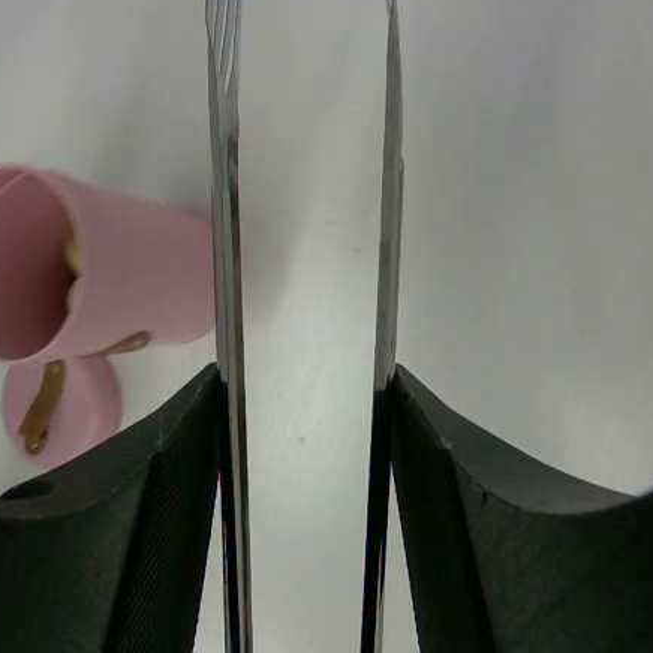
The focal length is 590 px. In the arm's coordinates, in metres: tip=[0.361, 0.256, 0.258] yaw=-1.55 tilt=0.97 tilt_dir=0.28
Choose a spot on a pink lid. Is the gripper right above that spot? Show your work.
Pink lid: at (89, 414)
Where the gripper would land: (442, 346)
Offset right in the picture ≈ -0.265 m
Offset up in the picture ≈ -0.051 m
Picture right, in the arm's axes = (cos(yaw), sin(yaw)) = (cos(-1.55), sin(-1.55)) = (0.021, -1.000)
Picture up, in the arm's axes = (-sin(yaw), cos(yaw)) = (1.000, 0.021)
Move = offset right × picture right + offset up × picture up = -0.265 × (0.021, -1.000) + (-0.051) × (1.000, 0.021) = (-0.057, 0.264) m
Target = tip + move = (0.361, 0.256) + (-0.057, 0.264) = (0.304, 0.520) m
Distance to move = √((-0.057)² + 0.264²) = 0.270 m
Lined up (within 0.02 m)? 0.270 ≥ 0.02, so no
